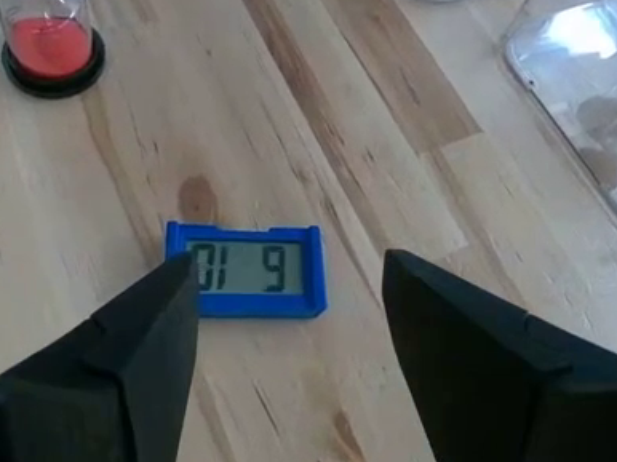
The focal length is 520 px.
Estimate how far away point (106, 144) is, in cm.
23.1
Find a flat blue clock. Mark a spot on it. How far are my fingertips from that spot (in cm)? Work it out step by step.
Where the fingertips would meet: pixel (301, 268), depth ≈ 10.9 cm
Flat blue clock: pixel (245, 272), depth ≈ 20.2 cm
Forward = object depth - fingertip depth = 20.2 - 10.9 = 9.3 cm
Right of the fingertips ≈ -1.3 cm
Down from the fingertips ≈ 1.7 cm
Straight-line distance = √(forward² + right² + down²) = √(9.3² + (-1.3)² + 1.7²) = 9.5 cm
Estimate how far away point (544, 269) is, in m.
0.236
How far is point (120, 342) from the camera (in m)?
0.066
